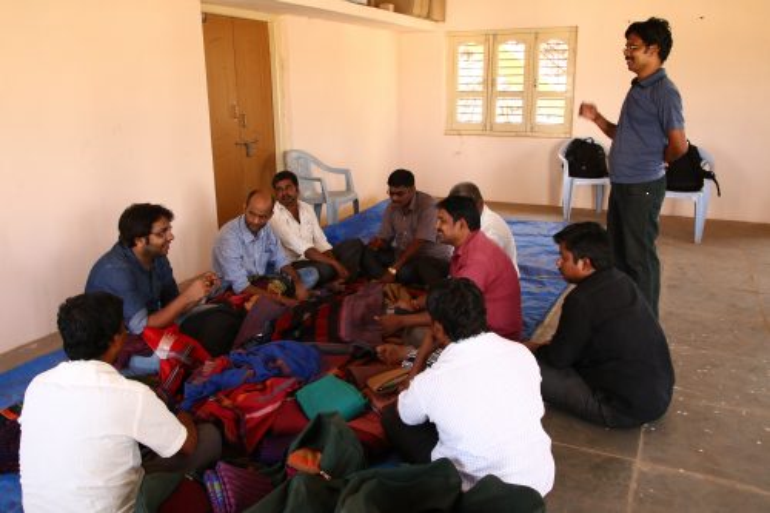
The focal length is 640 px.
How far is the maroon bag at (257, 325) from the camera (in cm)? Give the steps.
Endpoints: (273, 298), (234, 348)
Actual size ≈ 32.0 cm
Size in the image = √((273 - 234)² + (348 - 298)²) = 63 px
Distance from the camera = focal length · actual size / size in the image = 640 · 32.0 / 63 = 325.1 cm
